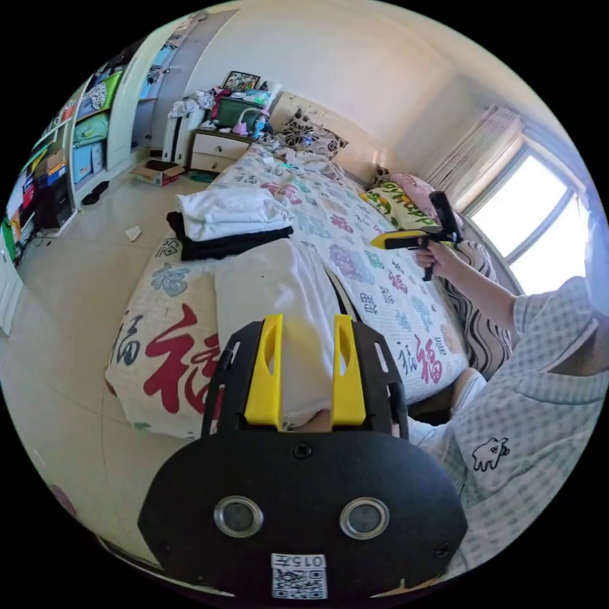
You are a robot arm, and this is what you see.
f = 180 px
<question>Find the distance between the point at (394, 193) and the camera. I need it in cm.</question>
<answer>131.1</answer>
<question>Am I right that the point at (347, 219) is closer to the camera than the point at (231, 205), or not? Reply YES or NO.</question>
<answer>NO</answer>
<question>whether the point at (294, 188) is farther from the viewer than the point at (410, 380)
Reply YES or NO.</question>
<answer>YES</answer>
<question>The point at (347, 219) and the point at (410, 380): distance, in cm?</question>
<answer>73.7</answer>
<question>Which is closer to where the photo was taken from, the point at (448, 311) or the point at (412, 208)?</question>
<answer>point at (448, 311)</answer>
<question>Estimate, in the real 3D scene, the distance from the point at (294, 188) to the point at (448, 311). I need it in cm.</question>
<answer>110.6</answer>
